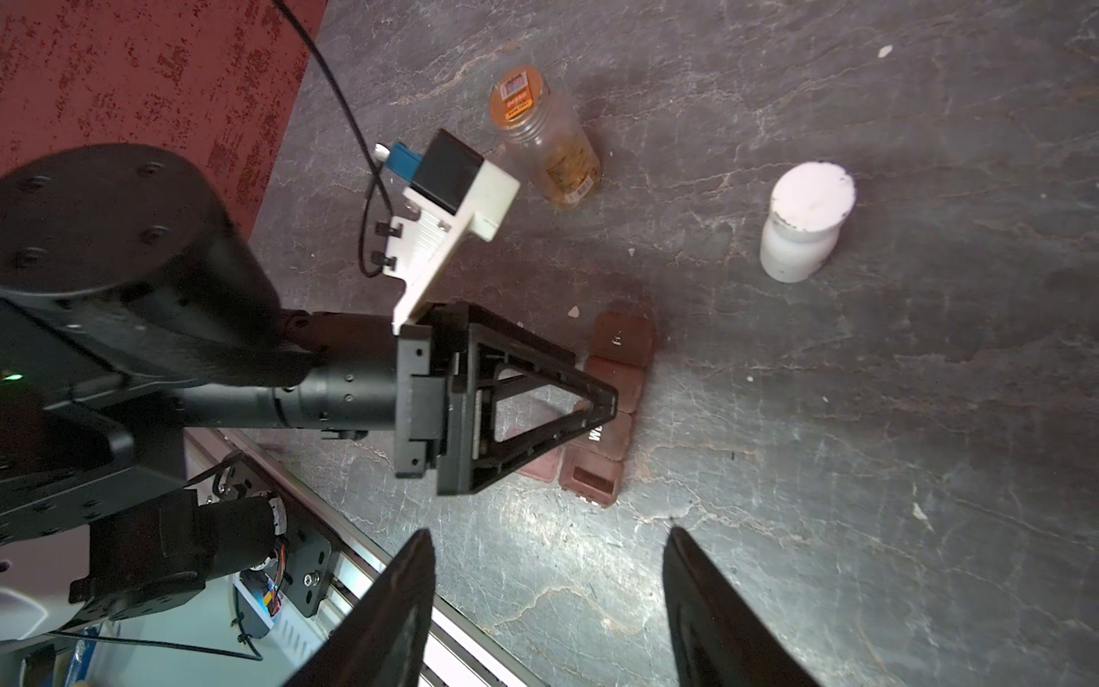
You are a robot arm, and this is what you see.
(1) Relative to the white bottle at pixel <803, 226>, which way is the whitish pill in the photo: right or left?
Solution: left
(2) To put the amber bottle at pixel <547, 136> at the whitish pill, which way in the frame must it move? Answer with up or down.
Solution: down
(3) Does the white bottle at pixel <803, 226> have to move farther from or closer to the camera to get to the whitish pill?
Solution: farther
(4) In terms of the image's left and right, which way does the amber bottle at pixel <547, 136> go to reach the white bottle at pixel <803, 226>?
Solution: right
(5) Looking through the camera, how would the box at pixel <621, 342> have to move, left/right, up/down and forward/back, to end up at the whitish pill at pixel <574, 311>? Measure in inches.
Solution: left by 1, up by 1 and forward by 2
